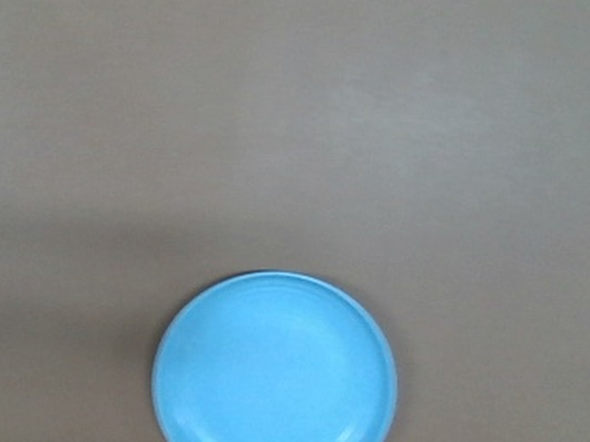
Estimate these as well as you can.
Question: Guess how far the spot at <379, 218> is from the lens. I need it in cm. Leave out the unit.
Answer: 54.0

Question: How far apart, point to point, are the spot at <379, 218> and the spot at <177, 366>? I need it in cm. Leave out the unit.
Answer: 21.0

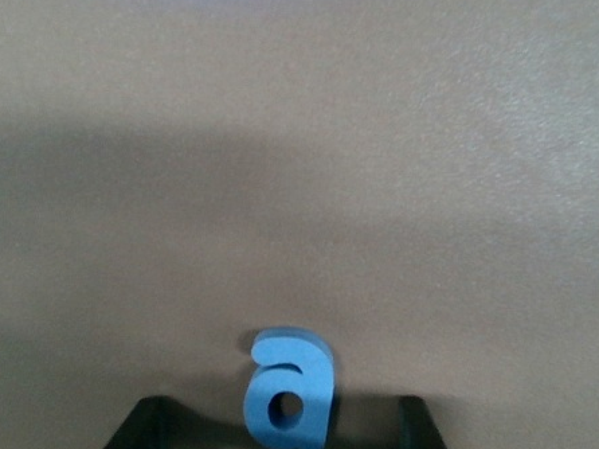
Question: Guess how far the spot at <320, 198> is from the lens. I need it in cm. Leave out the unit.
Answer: 14.4

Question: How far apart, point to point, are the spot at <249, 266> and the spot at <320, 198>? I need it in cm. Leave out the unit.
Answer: 2.8

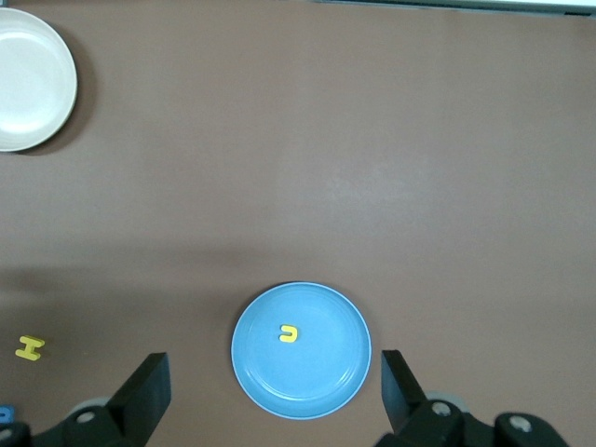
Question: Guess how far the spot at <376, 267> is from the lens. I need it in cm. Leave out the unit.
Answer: 53.2

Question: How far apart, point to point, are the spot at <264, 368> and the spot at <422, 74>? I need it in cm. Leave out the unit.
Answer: 49.0

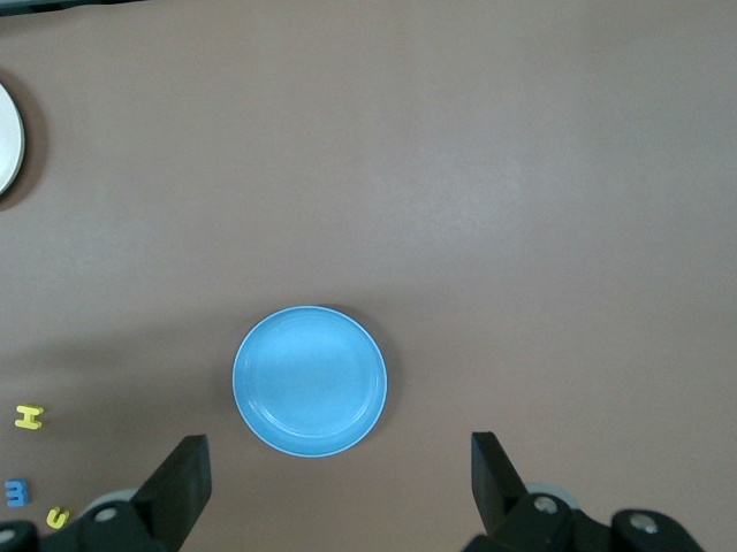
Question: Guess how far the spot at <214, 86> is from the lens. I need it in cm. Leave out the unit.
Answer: 57.0

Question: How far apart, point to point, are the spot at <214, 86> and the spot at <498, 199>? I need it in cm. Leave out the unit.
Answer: 39.1

